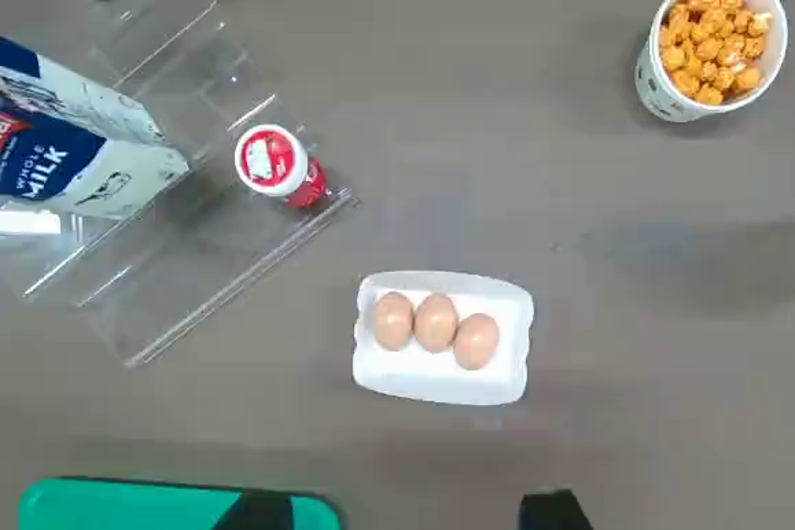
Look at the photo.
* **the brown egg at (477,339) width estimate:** 4.0 centimeters
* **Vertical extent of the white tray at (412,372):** 3.3 centimeters
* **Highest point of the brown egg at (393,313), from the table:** 3.8 centimeters
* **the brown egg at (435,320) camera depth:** 51.2 centimeters
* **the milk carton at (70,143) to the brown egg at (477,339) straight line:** 34.6 centimeters
